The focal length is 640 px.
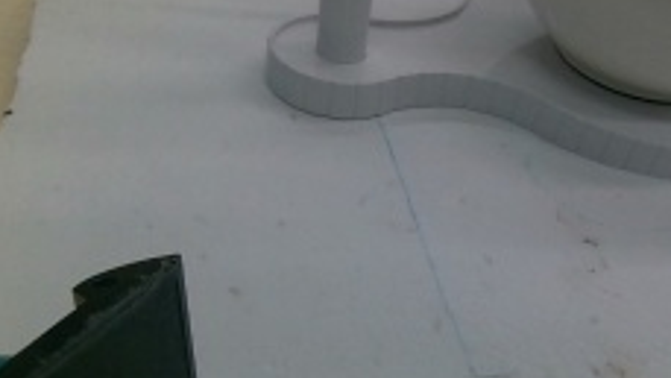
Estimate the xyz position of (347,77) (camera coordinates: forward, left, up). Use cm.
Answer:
(25.5, -0.6, 4.3)

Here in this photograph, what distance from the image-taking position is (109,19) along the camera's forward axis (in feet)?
0.982

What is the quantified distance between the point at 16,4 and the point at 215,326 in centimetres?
23.5

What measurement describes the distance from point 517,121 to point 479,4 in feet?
0.267

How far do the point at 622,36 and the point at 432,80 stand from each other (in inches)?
2.98

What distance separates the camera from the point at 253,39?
29.8 cm

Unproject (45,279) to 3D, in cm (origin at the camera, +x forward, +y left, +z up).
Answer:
(18.6, 7.9, -2.6)

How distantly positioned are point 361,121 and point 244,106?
46 mm

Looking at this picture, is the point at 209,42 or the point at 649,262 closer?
the point at 649,262

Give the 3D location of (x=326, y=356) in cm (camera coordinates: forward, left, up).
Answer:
(17.2, 0.2, -4.6)

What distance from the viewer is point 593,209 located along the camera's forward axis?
0.228 meters

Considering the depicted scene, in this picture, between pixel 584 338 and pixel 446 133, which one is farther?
pixel 446 133

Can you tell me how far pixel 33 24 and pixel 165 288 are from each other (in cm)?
23.6

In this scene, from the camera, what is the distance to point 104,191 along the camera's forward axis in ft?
0.705

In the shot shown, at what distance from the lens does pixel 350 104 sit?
254mm

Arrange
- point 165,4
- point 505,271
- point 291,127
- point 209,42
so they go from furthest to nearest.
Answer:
point 165,4 > point 209,42 > point 291,127 > point 505,271

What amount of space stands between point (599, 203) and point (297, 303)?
0.123 m

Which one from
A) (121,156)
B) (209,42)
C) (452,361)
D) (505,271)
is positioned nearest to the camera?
(452,361)

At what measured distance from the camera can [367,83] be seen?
0.253 m

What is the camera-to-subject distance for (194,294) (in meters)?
0.186

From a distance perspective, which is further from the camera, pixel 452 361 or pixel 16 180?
pixel 16 180

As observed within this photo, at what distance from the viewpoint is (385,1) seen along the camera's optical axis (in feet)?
1.071

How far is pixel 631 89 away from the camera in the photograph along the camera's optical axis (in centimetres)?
25.5
